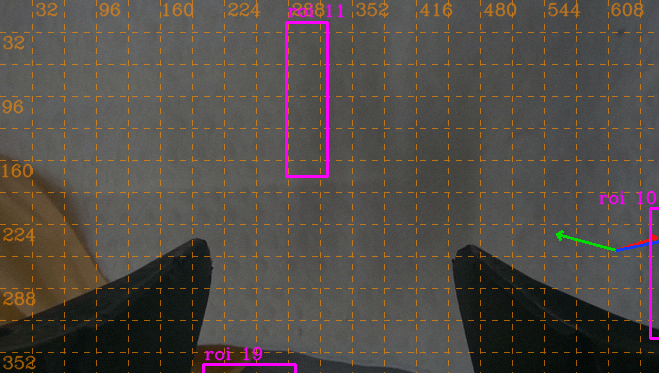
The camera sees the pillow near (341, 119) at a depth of 0.213 meters.
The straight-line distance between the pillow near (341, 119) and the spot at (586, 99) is 0.102 meters.
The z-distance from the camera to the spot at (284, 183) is 0.229 meters.
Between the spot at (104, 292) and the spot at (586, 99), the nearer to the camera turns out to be the spot at (104, 292).
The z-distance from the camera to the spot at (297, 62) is 0.210 meters.
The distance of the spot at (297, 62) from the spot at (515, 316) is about 0.152 meters.
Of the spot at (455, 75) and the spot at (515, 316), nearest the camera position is the spot at (515, 316).
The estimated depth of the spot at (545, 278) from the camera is 0.198 meters.
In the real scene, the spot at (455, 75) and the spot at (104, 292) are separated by 0.154 meters, point to point.
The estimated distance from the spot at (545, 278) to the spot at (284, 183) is 0.129 meters.
